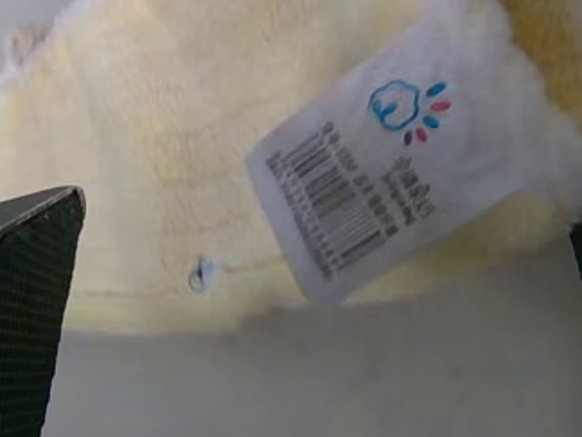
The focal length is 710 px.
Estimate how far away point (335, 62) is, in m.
0.109
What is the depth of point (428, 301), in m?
0.110
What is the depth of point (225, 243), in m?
0.133
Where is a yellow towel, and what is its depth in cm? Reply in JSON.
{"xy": [180, 45], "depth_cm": 14.9}
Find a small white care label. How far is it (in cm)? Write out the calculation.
Location: (388, 162)
Edge pixels: (333, 88), (432, 242)
Apparent size = √((432 − 333)² + (242 − 88)²) = 183 px
Actual size ≈ 2.5 cm
Depth = focal length × actual size / apparent size = 710 × 2.5 / 183 = 9.7 cm
